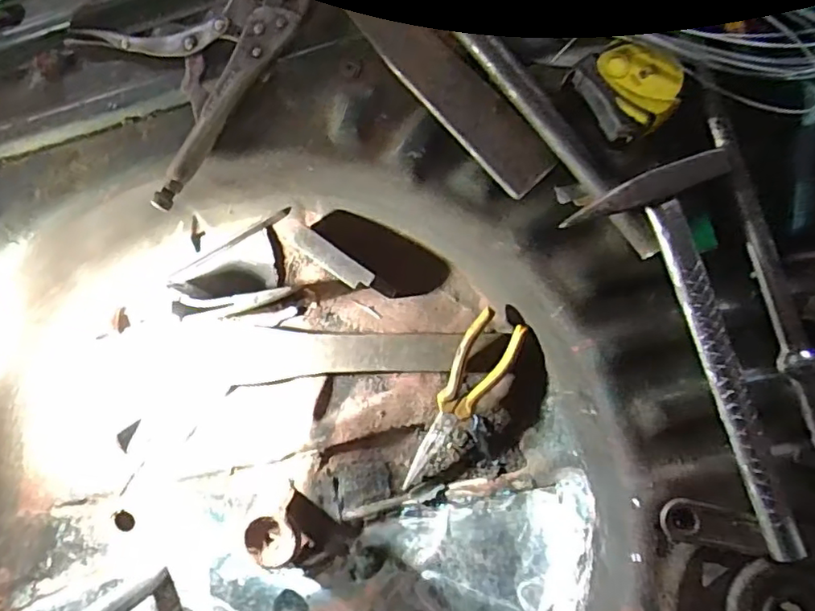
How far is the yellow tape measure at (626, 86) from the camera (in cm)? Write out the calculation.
Endpoints: (591, 112), (675, 57)
True size ≈ 7.0 cm
Size in pixels = √((675 − 591)² + (112 − 57)²) = 100 px
Focal length ≈ 590 px
Distance = focal length × true size / size in pixels = 590 × 7.0 / 100 = 41.3 cm
